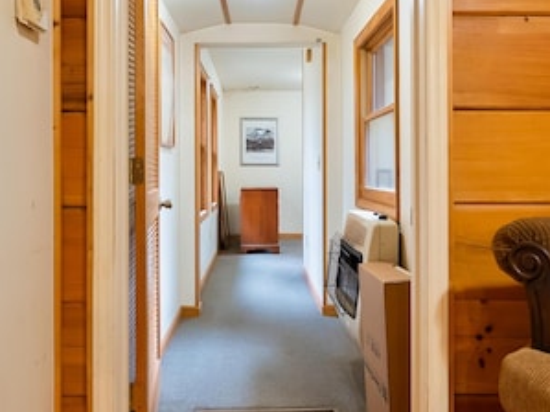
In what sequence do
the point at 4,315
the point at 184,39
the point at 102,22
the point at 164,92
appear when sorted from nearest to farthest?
the point at 4,315, the point at 102,22, the point at 164,92, the point at 184,39

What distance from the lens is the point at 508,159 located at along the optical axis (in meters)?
1.50

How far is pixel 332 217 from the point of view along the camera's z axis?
156 inches

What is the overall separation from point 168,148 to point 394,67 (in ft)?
4.80

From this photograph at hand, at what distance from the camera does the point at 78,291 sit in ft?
4.78

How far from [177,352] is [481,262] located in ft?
6.54

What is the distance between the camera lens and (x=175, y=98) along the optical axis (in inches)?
152

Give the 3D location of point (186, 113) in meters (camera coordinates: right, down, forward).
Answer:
(-0.67, -0.71, 4.08)

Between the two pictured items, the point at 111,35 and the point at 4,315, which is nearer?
the point at 4,315

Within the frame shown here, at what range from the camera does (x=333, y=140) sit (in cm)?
394

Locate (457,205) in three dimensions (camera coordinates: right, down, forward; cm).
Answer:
(49, 0, 149)

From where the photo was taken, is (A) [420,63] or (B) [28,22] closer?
(B) [28,22]

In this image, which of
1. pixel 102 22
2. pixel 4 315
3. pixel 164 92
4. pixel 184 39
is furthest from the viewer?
pixel 184 39

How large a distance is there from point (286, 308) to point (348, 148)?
4.13 feet

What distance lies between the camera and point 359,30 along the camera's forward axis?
3.29m

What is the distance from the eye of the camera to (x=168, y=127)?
10.8 ft

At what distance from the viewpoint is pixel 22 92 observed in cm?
125

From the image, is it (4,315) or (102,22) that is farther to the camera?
(102,22)

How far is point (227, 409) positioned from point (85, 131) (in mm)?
1384

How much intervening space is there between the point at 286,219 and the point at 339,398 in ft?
18.4

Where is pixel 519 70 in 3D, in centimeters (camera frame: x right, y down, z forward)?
(67, -37, 149)

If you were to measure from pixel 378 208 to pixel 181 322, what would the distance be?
156 cm

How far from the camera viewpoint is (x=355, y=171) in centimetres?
344
